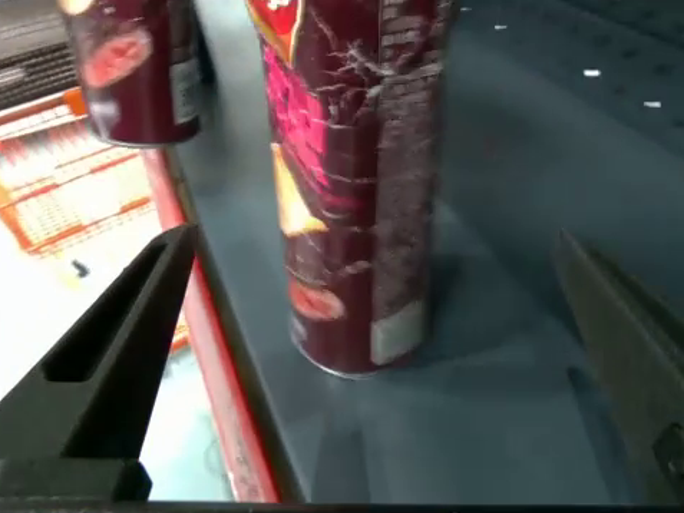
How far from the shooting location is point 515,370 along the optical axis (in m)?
0.230

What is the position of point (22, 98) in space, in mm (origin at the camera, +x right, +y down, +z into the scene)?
(-474, -235, 690)

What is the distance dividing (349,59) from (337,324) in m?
0.105

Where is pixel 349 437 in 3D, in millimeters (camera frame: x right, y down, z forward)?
(3, 81, 211)

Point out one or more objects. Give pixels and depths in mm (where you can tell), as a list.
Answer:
- held can (131, 63): 247 mm
- orange cart (30, 171)

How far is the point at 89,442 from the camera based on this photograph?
72 mm

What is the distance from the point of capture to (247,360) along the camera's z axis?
24.2 centimetres

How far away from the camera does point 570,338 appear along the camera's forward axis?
9.44 inches

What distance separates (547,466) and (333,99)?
0.175 m

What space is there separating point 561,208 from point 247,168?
21.7cm

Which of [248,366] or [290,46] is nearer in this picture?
[290,46]

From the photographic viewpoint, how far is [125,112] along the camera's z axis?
0.859ft

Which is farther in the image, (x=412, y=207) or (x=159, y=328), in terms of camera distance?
(x=412, y=207)

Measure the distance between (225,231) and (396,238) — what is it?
16.5 centimetres

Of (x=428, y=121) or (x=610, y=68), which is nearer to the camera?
(x=428, y=121)

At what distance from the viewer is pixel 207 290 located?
10.64 inches

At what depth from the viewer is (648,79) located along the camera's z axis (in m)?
0.297

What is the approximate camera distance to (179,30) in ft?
0.822
